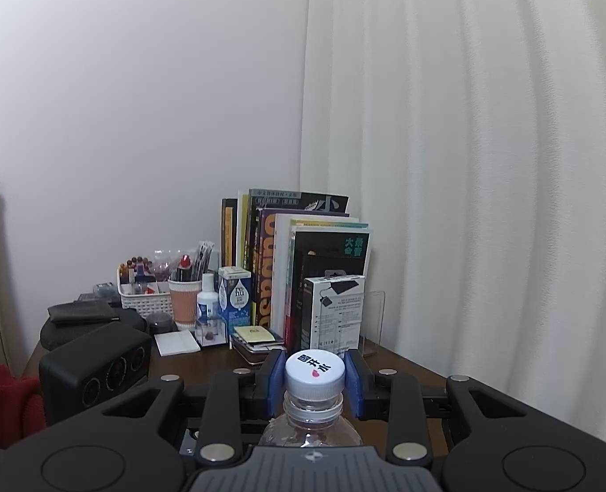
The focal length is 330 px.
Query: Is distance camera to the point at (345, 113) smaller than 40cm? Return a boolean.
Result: False
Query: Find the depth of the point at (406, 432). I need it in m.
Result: It's about 0.061m away.
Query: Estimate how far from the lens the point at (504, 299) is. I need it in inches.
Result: That's 17.7in.
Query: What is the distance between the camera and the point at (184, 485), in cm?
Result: 4.4cm or so.
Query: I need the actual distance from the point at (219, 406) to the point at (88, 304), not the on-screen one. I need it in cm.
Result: Approximately 63.8cm.
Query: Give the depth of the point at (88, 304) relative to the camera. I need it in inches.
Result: Depth: 21.9in.
